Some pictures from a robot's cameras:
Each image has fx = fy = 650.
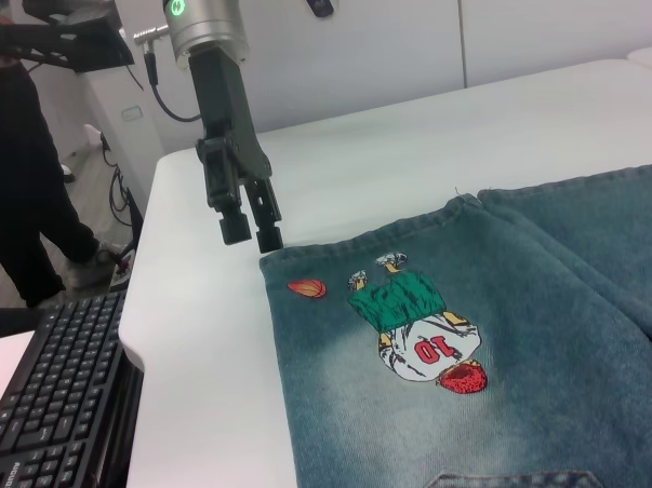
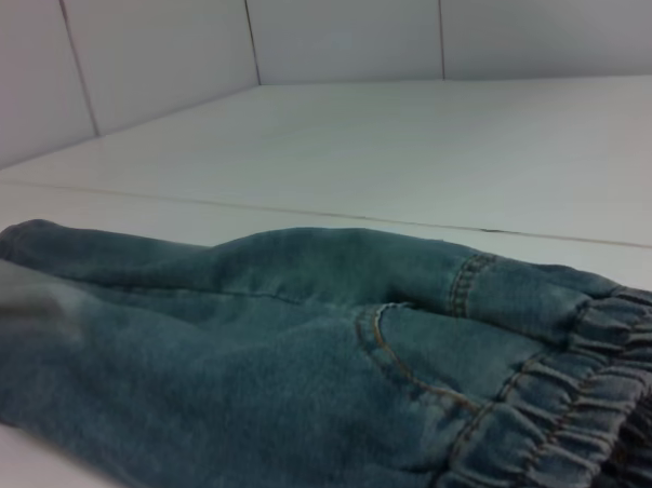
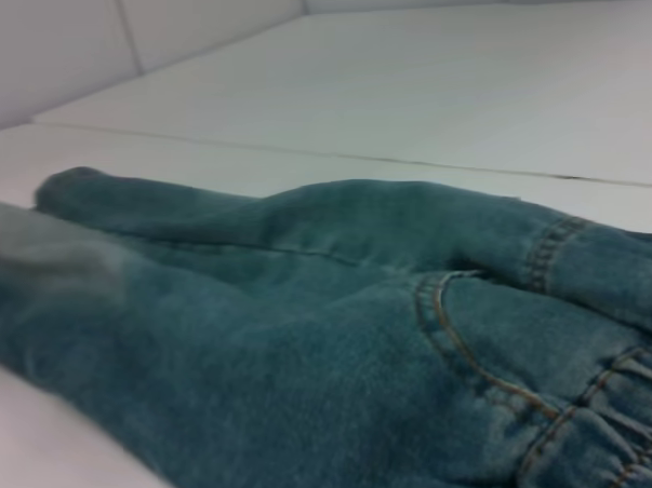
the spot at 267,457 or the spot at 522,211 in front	the spot at 267,457
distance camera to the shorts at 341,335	9.6 inches
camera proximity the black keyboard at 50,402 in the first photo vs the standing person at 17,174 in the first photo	the black keyboard
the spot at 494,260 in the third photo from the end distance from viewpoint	17.5 inches
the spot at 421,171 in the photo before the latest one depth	25.4 inches
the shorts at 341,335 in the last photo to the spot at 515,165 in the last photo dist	10.6 inches
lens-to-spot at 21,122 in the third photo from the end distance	71.0 inches
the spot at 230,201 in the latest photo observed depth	17.0 inches
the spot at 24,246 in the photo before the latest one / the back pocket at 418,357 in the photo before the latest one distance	14.3 inches
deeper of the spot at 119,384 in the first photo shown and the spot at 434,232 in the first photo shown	the spot at 119,384 in the first photo shown
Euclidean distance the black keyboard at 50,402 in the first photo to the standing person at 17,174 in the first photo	51.8 inches
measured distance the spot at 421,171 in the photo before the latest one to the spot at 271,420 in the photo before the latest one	17.0 inches
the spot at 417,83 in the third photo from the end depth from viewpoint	32.1 inches
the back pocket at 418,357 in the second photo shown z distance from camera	10.3 inches
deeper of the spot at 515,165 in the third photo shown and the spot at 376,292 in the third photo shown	the spot at 515,165 in the third photo shown
